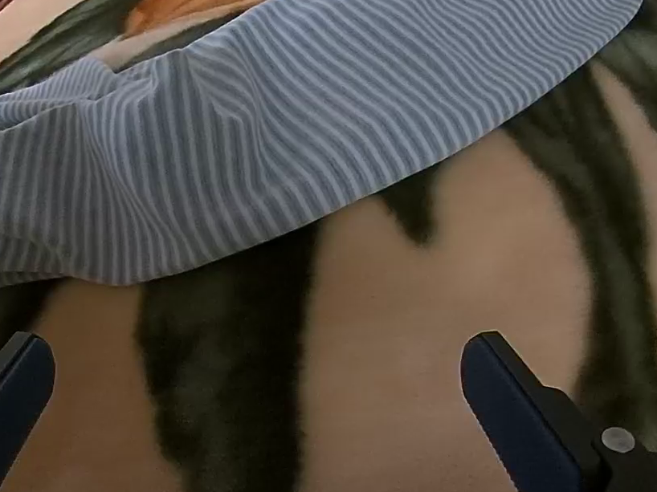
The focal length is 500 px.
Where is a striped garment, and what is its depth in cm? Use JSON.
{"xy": [171, 164], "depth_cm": 18.6}
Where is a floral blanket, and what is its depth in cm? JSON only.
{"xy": [256, 489], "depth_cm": 14.4}
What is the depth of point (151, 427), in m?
0.166
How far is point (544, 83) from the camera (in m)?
0.205
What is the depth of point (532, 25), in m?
0.221
